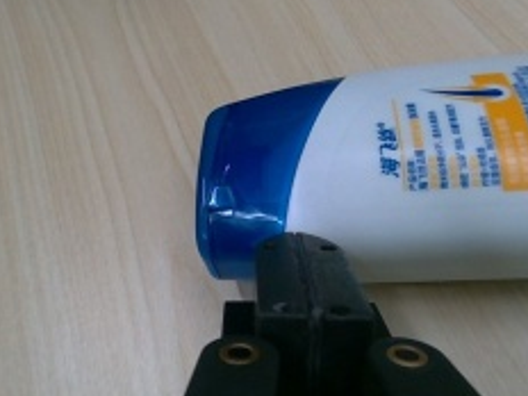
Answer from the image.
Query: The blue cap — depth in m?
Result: 0.118 meters
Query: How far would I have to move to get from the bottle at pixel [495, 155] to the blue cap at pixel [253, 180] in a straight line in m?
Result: 0.053 meters
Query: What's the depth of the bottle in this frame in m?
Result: 0.106 meters
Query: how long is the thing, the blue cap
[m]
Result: 0.045 meters
